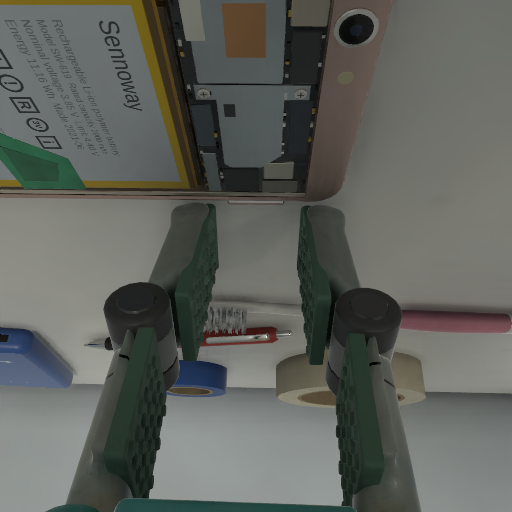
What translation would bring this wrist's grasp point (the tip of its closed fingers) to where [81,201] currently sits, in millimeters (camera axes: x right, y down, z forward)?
(-59, -20, 15)

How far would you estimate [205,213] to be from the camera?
0.14 metres

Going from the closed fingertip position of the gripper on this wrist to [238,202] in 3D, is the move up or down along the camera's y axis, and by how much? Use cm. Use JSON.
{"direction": "up", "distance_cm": 1.9}

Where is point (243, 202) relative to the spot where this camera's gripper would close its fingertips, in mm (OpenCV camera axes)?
(-4, -19, 4)

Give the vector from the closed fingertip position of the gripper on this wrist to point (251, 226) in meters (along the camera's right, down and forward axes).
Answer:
(-0.002, -0.013, 0.028)

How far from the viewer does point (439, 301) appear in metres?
0.23

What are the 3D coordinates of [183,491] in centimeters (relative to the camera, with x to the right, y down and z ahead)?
(-6.9, 22.3, 43.0)

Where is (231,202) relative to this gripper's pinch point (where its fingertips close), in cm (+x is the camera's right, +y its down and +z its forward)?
(-0.8, -1.9, 0.4)

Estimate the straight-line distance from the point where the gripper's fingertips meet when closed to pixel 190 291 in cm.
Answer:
3.3

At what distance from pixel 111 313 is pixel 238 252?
0.09 metres

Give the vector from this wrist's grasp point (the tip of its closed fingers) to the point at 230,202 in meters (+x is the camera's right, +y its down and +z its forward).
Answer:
(-0.008, -0.019, 0.004)

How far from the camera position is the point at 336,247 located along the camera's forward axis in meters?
0.12

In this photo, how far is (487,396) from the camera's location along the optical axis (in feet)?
1.52

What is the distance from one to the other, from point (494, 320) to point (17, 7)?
0.782ft

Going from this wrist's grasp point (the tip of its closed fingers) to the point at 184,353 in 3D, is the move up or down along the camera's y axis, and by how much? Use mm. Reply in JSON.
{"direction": "down", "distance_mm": 23}

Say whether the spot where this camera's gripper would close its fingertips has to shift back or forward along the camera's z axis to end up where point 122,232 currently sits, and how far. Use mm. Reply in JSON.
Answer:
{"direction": "forward", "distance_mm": 34}

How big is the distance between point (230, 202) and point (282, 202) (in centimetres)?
1.6

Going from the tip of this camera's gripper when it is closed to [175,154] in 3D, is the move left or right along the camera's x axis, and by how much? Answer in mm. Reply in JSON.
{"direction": "left", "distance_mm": 21}

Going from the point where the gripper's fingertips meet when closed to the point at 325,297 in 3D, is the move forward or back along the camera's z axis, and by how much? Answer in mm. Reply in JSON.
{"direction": "back", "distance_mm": 30}

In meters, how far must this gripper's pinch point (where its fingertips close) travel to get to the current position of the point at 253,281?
0.07
